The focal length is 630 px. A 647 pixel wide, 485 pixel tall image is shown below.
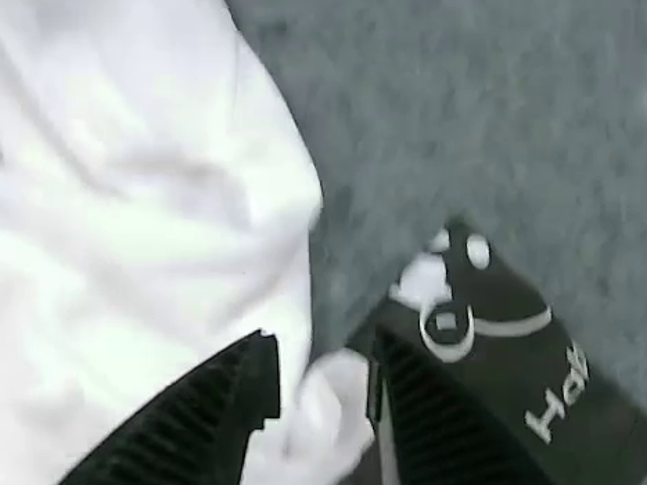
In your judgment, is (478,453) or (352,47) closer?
(478,453)

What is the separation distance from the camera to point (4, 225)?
230 mm

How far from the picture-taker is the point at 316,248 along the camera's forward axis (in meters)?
0.27

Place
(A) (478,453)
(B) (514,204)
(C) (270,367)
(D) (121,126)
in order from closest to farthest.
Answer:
(A) (478,453)
(C) (270,367)
(D) (121,126)
(B) (514,204)

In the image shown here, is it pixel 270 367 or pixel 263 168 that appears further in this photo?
pixel 263 168

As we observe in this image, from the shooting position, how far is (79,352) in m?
0.24

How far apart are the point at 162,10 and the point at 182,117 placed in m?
0.04

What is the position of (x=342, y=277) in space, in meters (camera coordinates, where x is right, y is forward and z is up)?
(0.008, 0.272, -0.015)

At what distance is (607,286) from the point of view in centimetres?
31.4

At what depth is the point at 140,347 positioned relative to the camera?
9.70 inches

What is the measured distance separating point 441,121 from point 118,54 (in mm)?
133

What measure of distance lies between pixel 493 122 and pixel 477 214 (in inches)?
1.61

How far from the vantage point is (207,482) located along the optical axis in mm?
91

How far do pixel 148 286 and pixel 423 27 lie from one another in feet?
0.51

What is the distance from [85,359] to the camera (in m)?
0.24

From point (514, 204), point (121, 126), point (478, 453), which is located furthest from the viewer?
point (514, 204)

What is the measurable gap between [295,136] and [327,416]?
115mm

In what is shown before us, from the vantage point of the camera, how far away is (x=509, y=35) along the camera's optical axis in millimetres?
277

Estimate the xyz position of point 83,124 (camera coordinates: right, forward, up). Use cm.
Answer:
(-8.5, 22.6, 4.2)

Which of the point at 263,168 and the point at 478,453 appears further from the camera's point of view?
the point at 263,168

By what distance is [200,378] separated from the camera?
11.4cm

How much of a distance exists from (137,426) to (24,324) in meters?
0.16

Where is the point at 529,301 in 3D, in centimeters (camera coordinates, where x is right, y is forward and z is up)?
(9.3, 28.5, -2.7)
